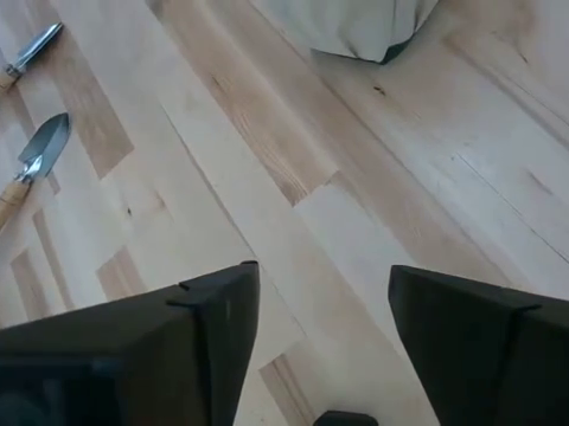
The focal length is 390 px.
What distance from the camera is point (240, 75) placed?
0.331 meters

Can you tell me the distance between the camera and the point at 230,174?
12.26 inches

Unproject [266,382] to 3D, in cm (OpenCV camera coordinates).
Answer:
(-1.3, 11.6, 26.4)

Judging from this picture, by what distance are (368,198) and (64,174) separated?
299 mm

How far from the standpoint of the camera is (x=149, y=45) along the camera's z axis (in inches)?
14.94

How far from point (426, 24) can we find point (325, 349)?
0.241m

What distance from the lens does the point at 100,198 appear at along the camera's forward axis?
0.358 metres

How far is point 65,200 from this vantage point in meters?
0.374

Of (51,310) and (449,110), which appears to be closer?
(449,110)

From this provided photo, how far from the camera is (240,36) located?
0.340 metres

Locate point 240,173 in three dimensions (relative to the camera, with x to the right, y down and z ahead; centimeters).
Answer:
(-3.5, -3.2, 30.9)

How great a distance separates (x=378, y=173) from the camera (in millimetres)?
267

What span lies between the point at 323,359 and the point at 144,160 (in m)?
0.230

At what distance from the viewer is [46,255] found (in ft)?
1.205

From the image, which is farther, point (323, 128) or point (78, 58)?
point (78, 58)

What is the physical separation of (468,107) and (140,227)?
271mm

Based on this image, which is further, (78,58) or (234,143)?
(78,58)

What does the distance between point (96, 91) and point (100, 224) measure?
0.142 meters

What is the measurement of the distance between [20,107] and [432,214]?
1.472 ft

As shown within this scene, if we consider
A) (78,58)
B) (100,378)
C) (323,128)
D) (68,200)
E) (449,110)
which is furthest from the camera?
(78,58)

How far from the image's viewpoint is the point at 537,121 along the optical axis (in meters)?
0.237

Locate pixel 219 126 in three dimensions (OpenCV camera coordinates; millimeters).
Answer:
(-54, -73, 326)

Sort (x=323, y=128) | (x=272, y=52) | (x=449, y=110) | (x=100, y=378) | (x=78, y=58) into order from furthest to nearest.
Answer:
(x=78, y=58) > (x=272, y=52) > (x=323, y=128) > (x=449, y=110) > (x=100, y=378)
